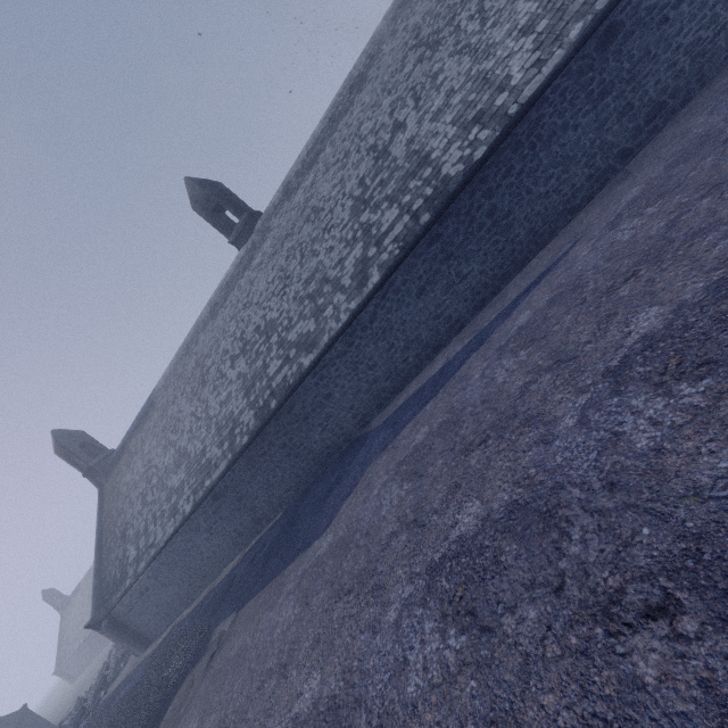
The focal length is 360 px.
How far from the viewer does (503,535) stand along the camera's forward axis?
407 centimetres

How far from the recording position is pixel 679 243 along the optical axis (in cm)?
505

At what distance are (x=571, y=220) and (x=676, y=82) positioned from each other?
11.1 ft

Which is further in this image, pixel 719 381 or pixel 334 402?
pixel 334 402

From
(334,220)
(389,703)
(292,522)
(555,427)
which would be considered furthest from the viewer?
(334,220)

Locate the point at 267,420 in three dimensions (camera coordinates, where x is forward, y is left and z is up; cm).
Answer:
(1314, 347, -203)

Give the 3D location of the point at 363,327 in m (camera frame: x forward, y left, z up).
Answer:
(11.54, 0.02, 1.17)

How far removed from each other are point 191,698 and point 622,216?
14.3m

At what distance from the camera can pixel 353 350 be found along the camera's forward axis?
11.9 meters

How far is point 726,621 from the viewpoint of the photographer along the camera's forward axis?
2.16 metres

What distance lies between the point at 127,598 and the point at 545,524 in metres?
22.8

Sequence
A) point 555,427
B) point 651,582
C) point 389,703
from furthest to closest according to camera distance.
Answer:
point 555,427, point 389,703, point 651,582

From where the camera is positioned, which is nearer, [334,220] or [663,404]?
[663,404]

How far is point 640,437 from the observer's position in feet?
11.4

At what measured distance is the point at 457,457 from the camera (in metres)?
6.07

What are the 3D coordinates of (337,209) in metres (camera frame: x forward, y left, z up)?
(13.27, 0.97, 5.62)

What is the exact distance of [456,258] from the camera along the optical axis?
10.4 meters

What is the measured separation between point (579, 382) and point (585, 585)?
2.60 metres

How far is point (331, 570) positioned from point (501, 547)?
432 centimetres

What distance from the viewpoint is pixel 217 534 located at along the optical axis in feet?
52.0

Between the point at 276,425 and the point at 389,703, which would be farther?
the point at 276,425

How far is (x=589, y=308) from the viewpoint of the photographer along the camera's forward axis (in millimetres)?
5836

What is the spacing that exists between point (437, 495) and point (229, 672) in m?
6.48
